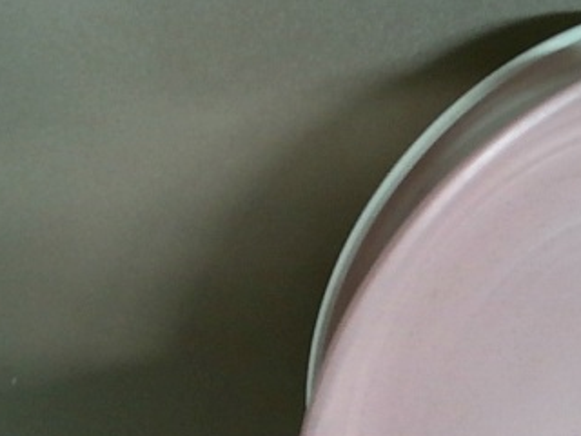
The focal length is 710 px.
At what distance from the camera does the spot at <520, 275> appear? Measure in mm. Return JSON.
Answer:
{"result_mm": 145}
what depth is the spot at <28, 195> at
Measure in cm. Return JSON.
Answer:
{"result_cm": 17.6}
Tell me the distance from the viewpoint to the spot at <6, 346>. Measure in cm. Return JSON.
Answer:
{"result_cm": 18.7}
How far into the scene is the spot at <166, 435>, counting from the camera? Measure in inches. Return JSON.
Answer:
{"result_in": 8.0}
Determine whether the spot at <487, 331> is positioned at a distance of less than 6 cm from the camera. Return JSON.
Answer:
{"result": false}
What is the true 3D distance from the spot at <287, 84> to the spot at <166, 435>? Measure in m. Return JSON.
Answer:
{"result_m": 0.106}
